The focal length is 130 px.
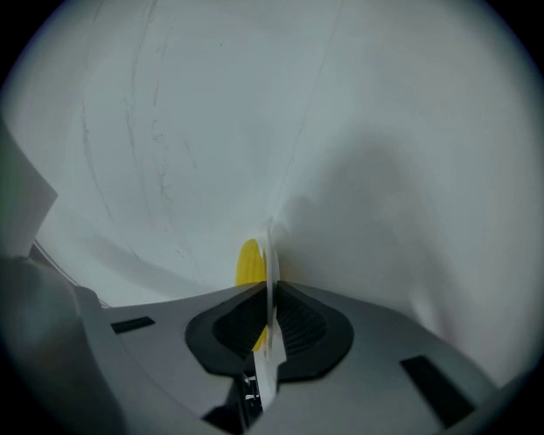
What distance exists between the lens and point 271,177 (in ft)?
0.599

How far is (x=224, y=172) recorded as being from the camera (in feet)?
0.548

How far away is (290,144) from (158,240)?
305 millimetres

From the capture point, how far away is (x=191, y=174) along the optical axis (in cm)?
15.9

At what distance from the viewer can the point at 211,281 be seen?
36.2 centimetres

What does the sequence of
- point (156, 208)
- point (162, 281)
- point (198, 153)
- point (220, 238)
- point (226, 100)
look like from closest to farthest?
point (226, 100)
point (198, 153)
point (156, 208)
point (220, 238)
point (162, 281)

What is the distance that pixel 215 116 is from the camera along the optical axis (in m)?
0.121

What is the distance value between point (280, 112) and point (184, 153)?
0.416 feet

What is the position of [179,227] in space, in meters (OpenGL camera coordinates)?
(-0.169, -0.018, -0.213)

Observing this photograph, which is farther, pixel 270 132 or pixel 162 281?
pixel 162 281

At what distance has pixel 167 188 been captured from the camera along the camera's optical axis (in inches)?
6.45

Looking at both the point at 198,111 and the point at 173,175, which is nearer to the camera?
the point at 198,111

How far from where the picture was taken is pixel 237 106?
0.389 feet

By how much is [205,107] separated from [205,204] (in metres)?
0.134

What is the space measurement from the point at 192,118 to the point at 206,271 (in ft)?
1.110

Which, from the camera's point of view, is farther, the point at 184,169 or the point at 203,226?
the point at 203,226

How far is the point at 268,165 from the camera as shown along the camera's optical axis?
0.561 feet

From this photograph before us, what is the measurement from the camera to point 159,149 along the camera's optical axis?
12.9cm

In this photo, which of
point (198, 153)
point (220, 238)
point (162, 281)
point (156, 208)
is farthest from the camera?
point (162, 281)

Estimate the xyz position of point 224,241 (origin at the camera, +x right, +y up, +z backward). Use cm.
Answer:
(-9.5, -4.8, -25.4)

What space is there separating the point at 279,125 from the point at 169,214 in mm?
218

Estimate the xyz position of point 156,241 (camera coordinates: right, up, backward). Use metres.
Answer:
(-0.246, -0.051, -0.226)

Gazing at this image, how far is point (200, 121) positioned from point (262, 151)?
83 millimetres
